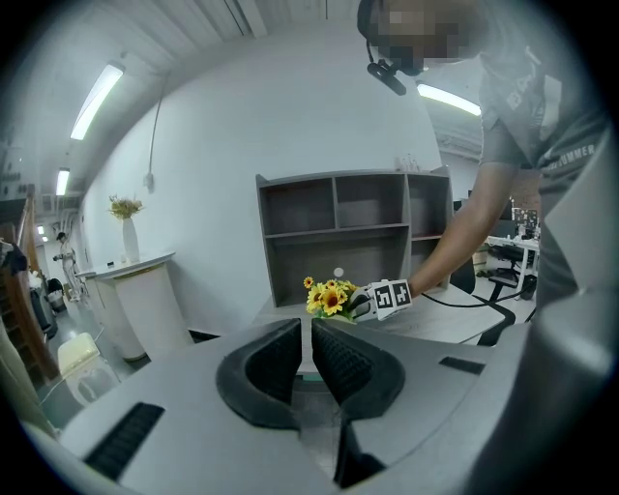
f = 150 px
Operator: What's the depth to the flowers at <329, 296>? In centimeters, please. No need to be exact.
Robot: ~42 centimeters
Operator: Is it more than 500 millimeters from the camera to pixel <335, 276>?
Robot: Yes
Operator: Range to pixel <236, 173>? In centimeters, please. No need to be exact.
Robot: ~69 centimeters
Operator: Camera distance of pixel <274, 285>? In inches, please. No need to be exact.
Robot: ~26 inches
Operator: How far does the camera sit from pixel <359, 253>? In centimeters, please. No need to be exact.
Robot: ~70 centimeters
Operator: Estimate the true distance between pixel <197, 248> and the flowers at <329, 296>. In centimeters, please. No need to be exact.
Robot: ~84 centimeters
